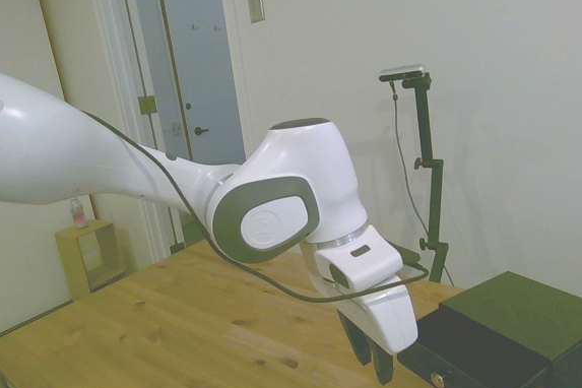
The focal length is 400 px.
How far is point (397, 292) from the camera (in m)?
0.407
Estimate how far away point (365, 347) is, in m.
0.552
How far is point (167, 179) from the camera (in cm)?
47.3
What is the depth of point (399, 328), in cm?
40.6
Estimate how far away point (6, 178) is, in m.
0.318
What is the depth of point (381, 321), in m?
0.400
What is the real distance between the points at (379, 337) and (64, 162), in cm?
35.5
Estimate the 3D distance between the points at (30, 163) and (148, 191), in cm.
15.6
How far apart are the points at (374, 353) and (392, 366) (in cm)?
3.2
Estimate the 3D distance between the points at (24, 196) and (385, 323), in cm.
35.3
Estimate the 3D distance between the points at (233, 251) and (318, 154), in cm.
13.1
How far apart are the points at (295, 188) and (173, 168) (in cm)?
16.4
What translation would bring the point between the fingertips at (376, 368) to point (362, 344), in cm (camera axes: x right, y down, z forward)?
-1.5, -2.5, 1.7
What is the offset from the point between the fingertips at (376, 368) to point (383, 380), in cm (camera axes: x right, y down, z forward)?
-0.1, -0.2, -3.7
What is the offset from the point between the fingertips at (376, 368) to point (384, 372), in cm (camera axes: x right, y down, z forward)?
-0.1, -1.4, -4.2
